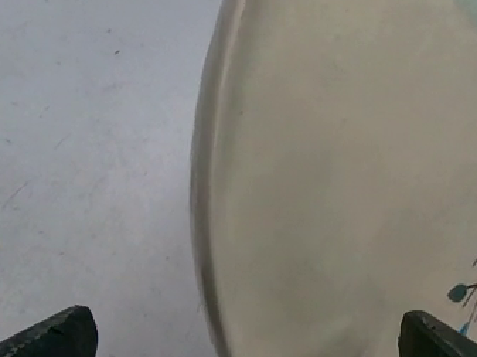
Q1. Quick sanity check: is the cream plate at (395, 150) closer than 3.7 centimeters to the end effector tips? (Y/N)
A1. N

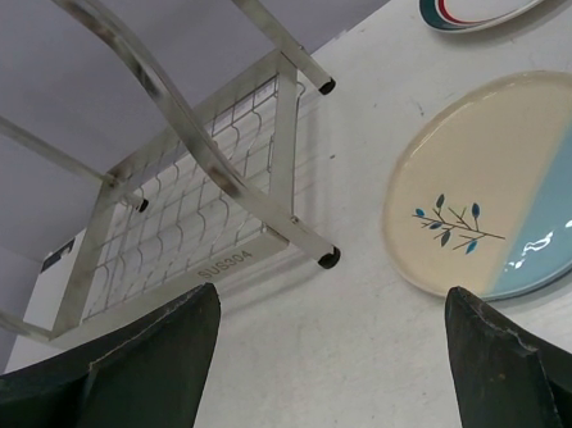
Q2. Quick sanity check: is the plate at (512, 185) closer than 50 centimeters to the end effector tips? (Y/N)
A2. Y

